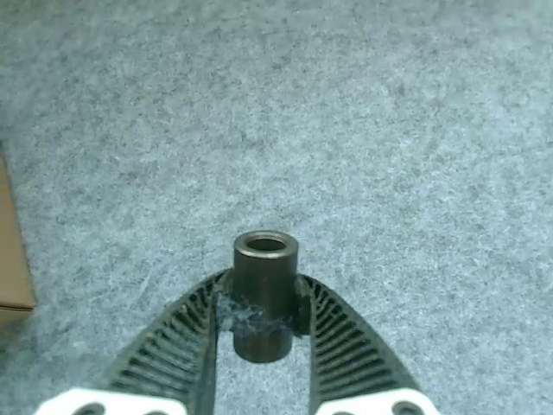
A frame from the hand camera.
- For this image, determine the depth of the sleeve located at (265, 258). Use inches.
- 4.1 inches
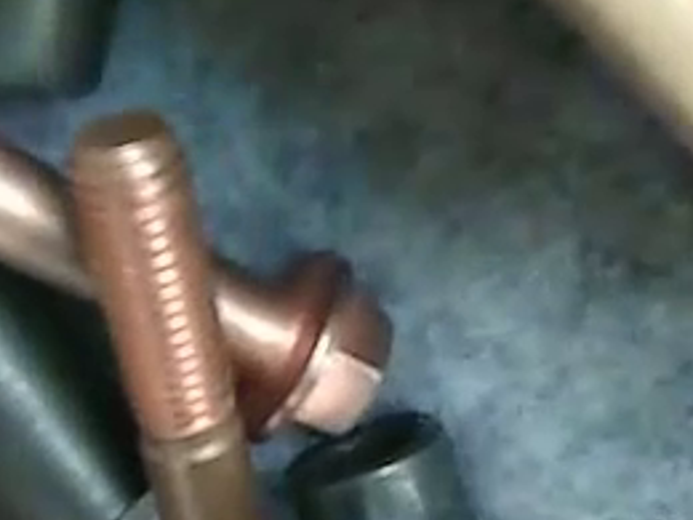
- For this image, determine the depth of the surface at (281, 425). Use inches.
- 4.6 inches
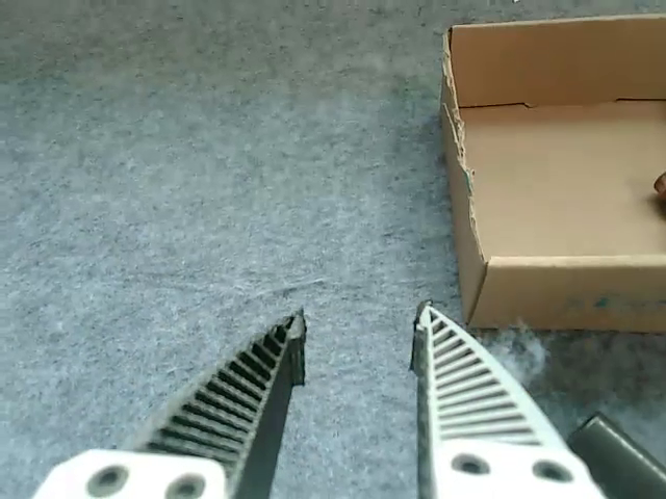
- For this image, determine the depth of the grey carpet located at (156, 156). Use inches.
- 11.7 inches
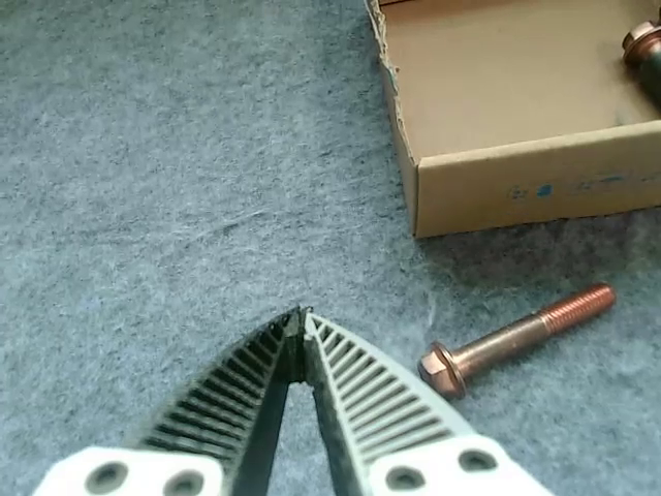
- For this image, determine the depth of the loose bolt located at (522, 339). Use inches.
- 6.4 inches
